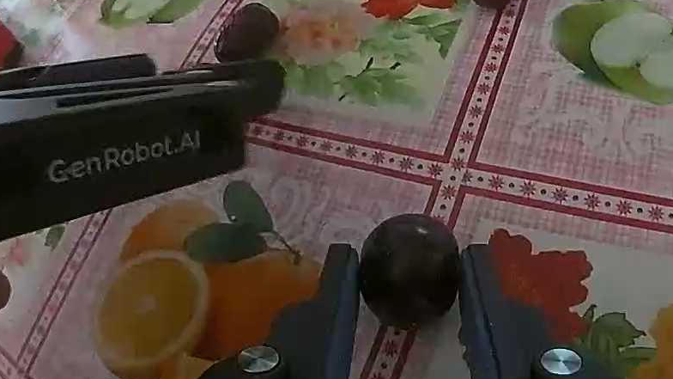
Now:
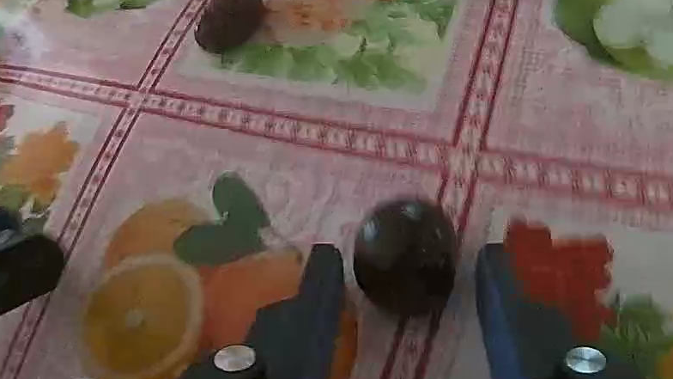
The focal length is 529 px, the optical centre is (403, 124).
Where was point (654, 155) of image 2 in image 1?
[640, 174]
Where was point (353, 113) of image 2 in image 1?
[355, 126]
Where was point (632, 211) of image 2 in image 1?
[613, 229]
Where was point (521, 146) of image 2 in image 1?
[510, 162]
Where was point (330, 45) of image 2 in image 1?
[339, 63]
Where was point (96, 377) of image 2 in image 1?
[106, 360]
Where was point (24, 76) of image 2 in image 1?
hidden
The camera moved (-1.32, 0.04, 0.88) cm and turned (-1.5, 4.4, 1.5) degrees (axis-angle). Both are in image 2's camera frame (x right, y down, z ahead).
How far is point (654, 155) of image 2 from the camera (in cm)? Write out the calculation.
Same point in image 1: (640, 174)
Lens distortion: too large to triangulate
Estimated depth: about 13.5 cm
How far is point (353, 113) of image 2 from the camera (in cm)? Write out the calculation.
Same point in image 1: (355, 126)
Lens distortion: small
Corrected for the turn = (355, 126) rotated by (1.5, -4.4, -1.5) degrees = (314, 114)
Parallax in x = 314 - 353 = -39 px
Pixels from centre = 314 - 403 = -89 px
Depth = (focal length * move right - pixels from centre * move ahead) / parallax = (529 * (-1.32) - (-89) * 0.88) / (-39) = (-698.28 - (-78.32)) / (-39) = -619.96 / (-39) = 15.9 cm
